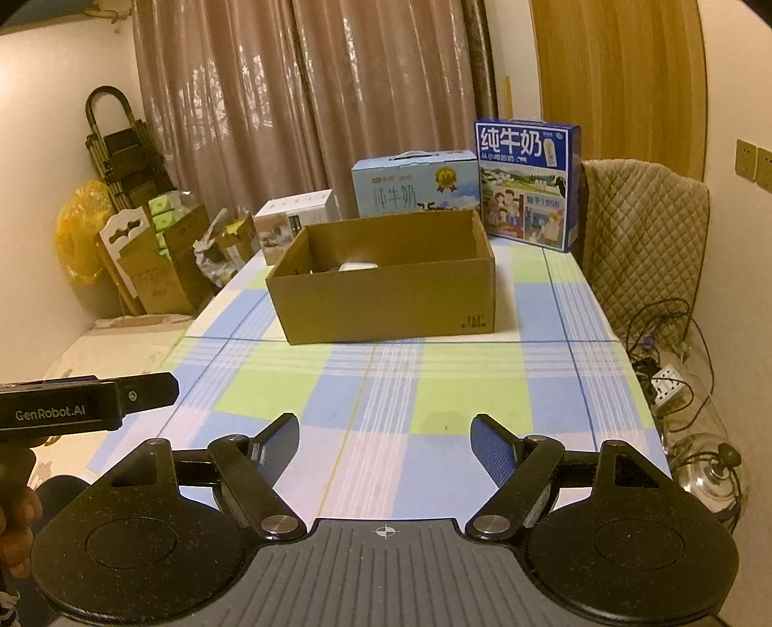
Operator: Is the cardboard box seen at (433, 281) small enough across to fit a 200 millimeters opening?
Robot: Nope
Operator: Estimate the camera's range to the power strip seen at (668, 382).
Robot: 65.9 centimeters
